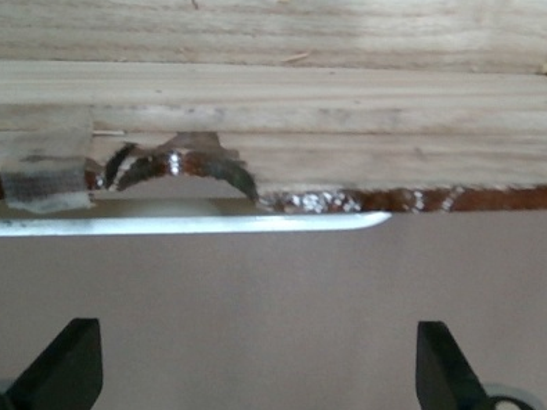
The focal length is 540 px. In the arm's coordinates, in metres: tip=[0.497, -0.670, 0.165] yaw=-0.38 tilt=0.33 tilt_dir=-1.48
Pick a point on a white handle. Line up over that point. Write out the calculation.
White handle: pixel (183, 215)
Going straight down, the gripper lands at: (225, 153)
Gap right in the image ≈ -0.020 m
Gap up in the image ≈ 0.025 m (as if seen from straight overhead; perspective puts the point's pixel below the landing spot)
Image right, in the arm's axes = (cos(yaw), sin(yaw)) = (cos(-0.38), sin(-0.38)) = (0.929, -0.371)
Image up, in the arm's axes = (-sin(yaw), cos(yaw)) = (0.371, 0.929)
Move = gap right × image right + gap up × image up = -0.020 × (0.929, -0.371) + 0.025 × (0.371, 0.929) = (-0.009, 0.031) m
New position = tip + move = (0.497, -0.670) + (-0.009, 0.031) = (0.488, -0.639) m
Distance to move = √((-0.009)² + 0.031²) = 0.032 m
Already lined up (within 0.02 m)? 0.032 ≥ 0.02, so no
